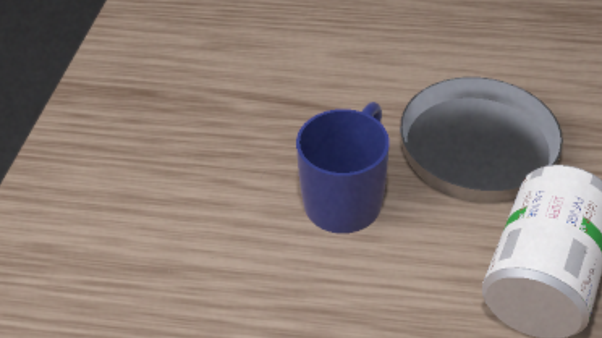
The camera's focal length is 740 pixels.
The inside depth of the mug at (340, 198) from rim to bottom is 2.8 inches.
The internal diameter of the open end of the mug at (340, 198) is 2.6 inches.
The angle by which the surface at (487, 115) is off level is 0 degrees.
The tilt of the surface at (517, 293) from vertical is 0 degrees.
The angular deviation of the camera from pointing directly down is 42 degrees.
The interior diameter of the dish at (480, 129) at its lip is 5.4 inches.
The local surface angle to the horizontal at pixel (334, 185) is 90 degrees.
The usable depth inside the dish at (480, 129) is 0.8 inches.
